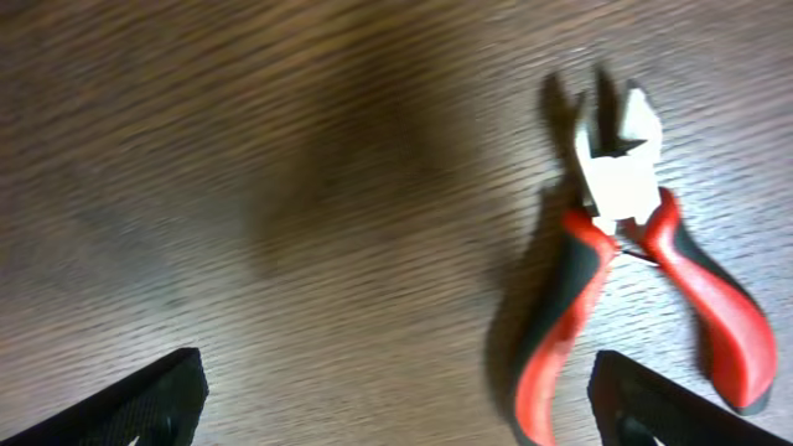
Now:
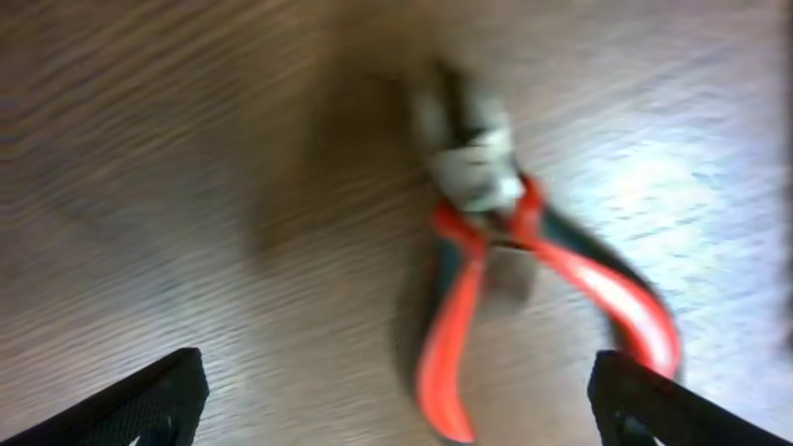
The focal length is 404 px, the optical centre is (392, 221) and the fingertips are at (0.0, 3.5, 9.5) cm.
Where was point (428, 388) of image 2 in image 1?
[521, 393]
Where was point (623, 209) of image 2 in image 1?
[735, 228]
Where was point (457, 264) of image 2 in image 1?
[585, 269]
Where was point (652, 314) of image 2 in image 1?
[753, 329]
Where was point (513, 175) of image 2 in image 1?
[655, 186]
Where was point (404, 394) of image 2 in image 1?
[487, 397]
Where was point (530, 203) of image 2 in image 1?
[666, 215]
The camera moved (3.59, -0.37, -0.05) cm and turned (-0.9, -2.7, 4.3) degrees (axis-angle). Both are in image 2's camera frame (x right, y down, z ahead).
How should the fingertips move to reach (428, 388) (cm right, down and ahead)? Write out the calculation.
Match in image 1: (521, 393)
Lens distortion: small
Without the rotation = (521, 393) rotated by (0.9, 2.7, -4.3) degrees = (554, 377)
Disparity in x = 554 - 428 = 126 px
Pixels from centre = 554 - 392 = 162 px
Depth = (focal length × move right - pixels from centre × move ahead) / disparity = (404 × 3.59 - 162 × (-0.05)) / 126 = (1450.36 - (-8.1)) / 126 = 1458.46 / 126 = 11.6 cm
Right of the camera = (x - centre x) × depth / focal length = (428 - 392) × 11.6 / 404 = 1.0 cm
Down from the camera = (y - centre y) × depth / focal length = (388 - 221) × 11.6 / 404 = 4.8 cm
Offset = (right, down, depth) - fingertips = (1.0, 4.8, 11.6) - (0.0, 3.5, 9.5) = (1.0, 1.3, 2.1) cm
Between the fingers? no
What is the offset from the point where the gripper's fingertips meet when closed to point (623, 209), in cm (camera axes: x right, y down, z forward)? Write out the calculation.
Match in image 1: (735, 228)
Lens distortion: small
Without the rotation = (735, 228) rotated by (0.9, 2.7, -4.3) degrees = (769, 194)
Disparity in x = 769 - 623 = 146 px
Pixels from centre = 769 - 392 = 377 px
Depth = (focal length × move right - pixels from centre × move ahead) / disparity = (404 × 3.59 - 377 × (-0.05)) / 146 = (1450.36 - (-18.85)) / 146 = 1469.21 / 146 = 10.1 cm
Right of the camera = (x - centre x) × depth / focal length = (623 - 392) × 10.1 / 404 = 5.8 cm
Down from the camera = (y - centre y) × depth / focal length = (209 - 221) × 10.1 / 404 = -0.3 cm
Offset = (right, down, depth) - fingertips = (5.8, -0.3, 10.1) - (0.0, 3.5, 9.5) = (5.8, -3.8, 0.6) cm
Between the fingers? no
